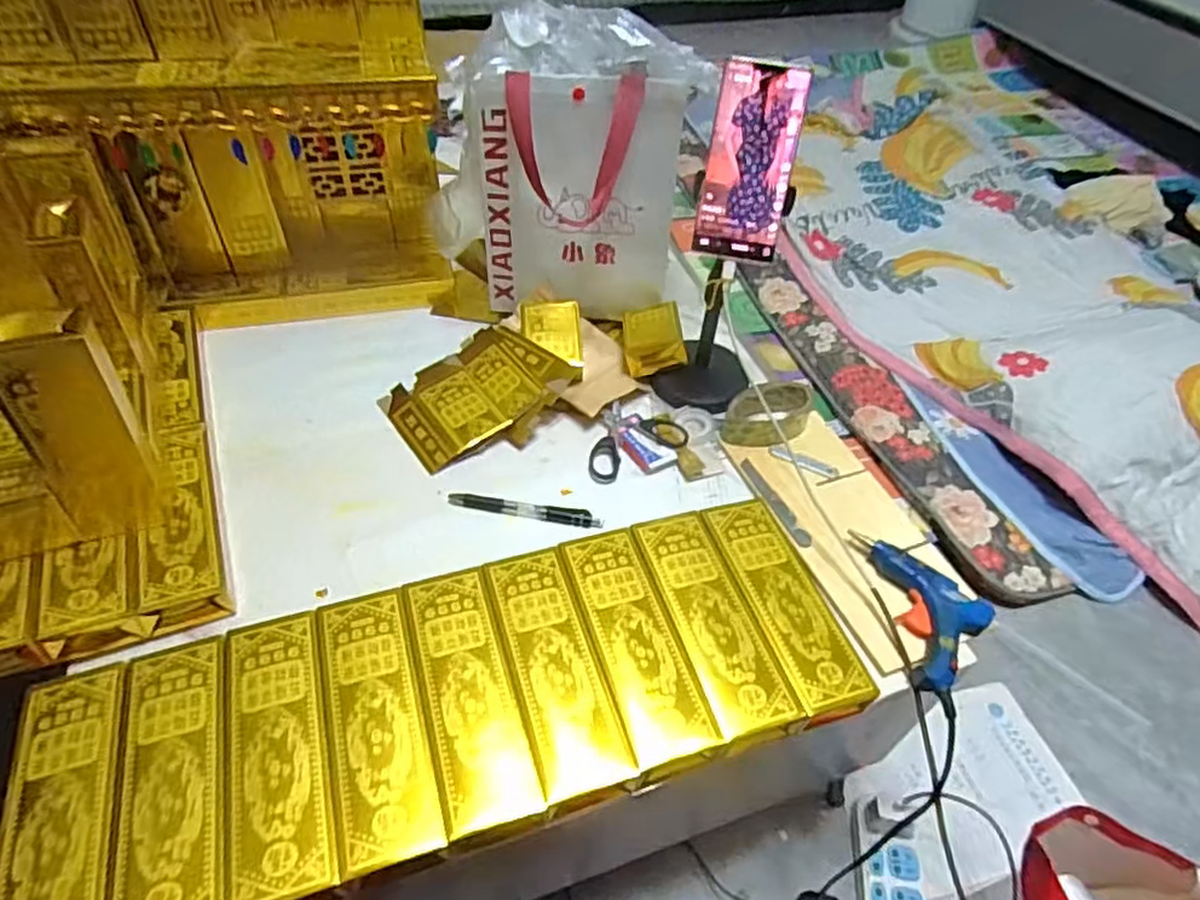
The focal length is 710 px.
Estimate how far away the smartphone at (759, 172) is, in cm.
60.4
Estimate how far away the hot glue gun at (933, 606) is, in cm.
60.5
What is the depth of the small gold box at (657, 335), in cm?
81.7
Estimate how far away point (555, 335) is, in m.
0.784
